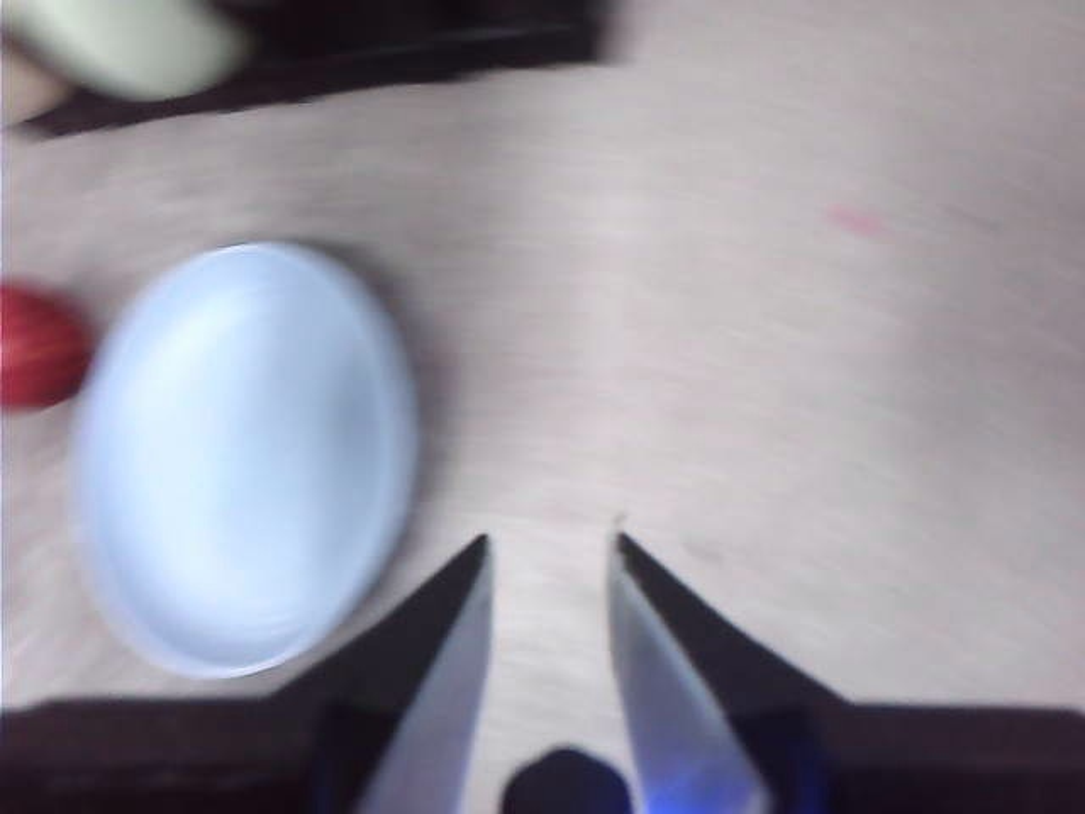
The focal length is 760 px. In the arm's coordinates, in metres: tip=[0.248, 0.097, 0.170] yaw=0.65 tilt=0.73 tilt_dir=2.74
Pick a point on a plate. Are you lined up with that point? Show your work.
Plate: at (246, 450)
Spot straight below the gripper: (731, 577)
Offset right in the picture: about -0.237 m
Offset up in the picture: about 0.061 m
Picture right, in the arm's axes = (cos(yaw), sin(yaw)) = (cos(0.65), sin(0.65)) = (0.796, 0.605)
Picture up, in the arm's axes = (-sin(yaw), cos(yaw)) = (-0.605, 0.796)
Move = offset right * picture right + offset up * picture up = -0.237 * (0.796, 0.605) + 0.061 * (-0.605, 0.796) = (-0.226, -0.095) m
Target = tip + move = (0.248, 0.097) + (-0.226, -0.095) = (0.022, 0.002) m
Length of the move = sqrt((-0.226)^2 + (-0.095)^2) = 0.245 m
Lined up (within 0.02 m)? 0.245 >= 0.02, so no
